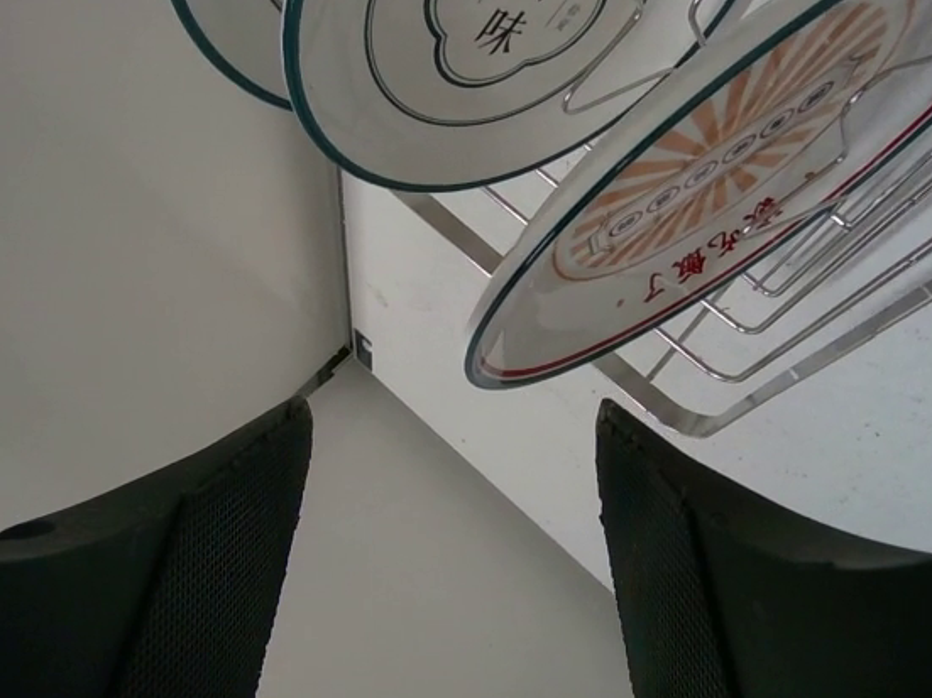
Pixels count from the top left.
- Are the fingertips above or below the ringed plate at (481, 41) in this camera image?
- Below.
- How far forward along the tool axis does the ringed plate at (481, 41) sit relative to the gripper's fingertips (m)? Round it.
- 0.14 meters.
